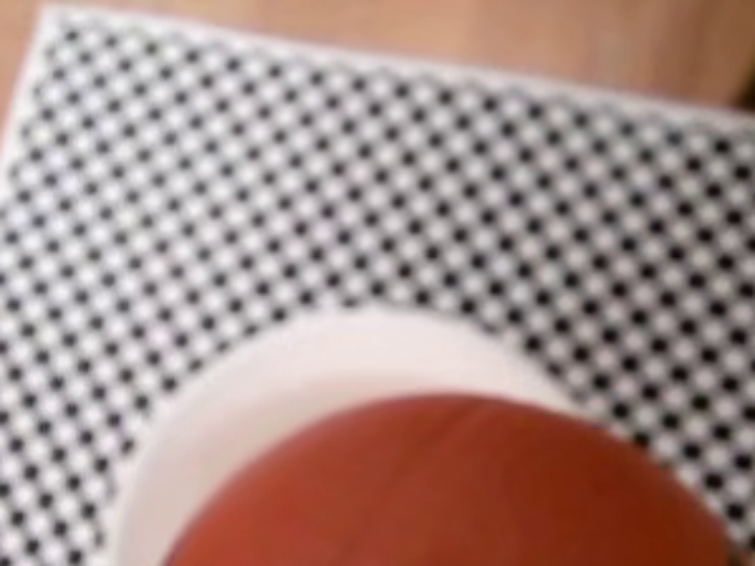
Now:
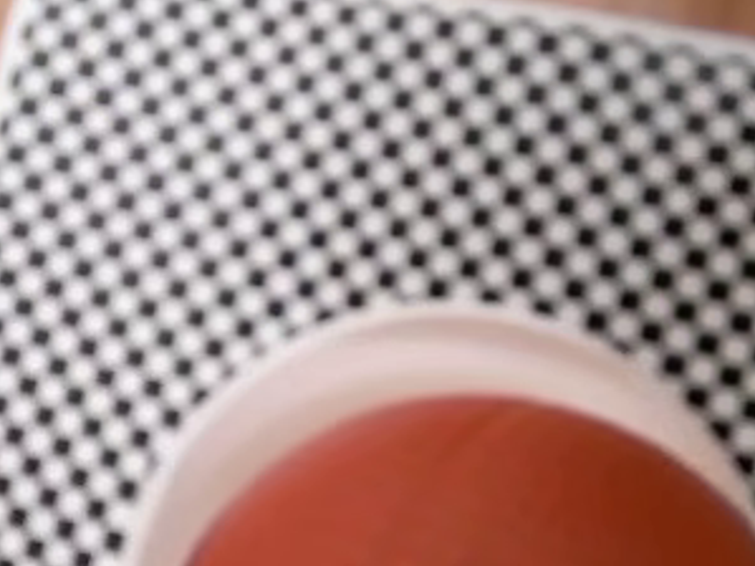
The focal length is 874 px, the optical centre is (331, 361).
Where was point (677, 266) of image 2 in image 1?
[604, 297]
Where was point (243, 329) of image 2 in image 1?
[221, 350]
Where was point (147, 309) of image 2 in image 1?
[137, 334]
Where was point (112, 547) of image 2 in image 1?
[101, 543]
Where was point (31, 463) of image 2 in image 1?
[31, 469]
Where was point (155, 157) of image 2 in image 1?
[146, 201]
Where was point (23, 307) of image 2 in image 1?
[28, 330]
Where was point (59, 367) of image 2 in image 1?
[58, 384]
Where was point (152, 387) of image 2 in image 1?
[141, 402]
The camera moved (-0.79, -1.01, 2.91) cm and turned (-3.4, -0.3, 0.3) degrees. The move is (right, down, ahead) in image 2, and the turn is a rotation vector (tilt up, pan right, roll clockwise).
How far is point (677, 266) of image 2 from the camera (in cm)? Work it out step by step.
Same point in image 1: (604, 297)
Lens distortion: small
With the camera's turn undone = (604, 297) rotated by (3.4, 0.3, -0.3) degrees = (610, 243)
Parallax in x = 610 − 677 = -67 px
Pixels from centre = 610 − 331 = 279 px
Depth = (focal length × move right − pixels from centre × move ahead) / parallax = (874 × (-0.79) − 279 × 2.91) / (-67) = (-690.46 − 811.89) / (-67) = -1502.35 / (-67) = 22.4 cm
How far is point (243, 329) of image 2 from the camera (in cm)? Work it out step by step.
Same point in image 1: (221, 350)
Lens distortion: small
With the camera's turn undone = (221, 350) rotated by (3.4, 0.3, -0.3) degrees = (225, 299)
Parallax in y = 299 − 329 = -30 px
Pixels from centre = 299 − 361 = -62 px
Depth = (focal length × move down − pixels from centre × move ahead) / parallax = (874 × (-1.01) − (-62) × 2.91) / (-30) = (-882.74 − (-180.42)) / (-30) = -702.32 / (-30) = 23.4 cm
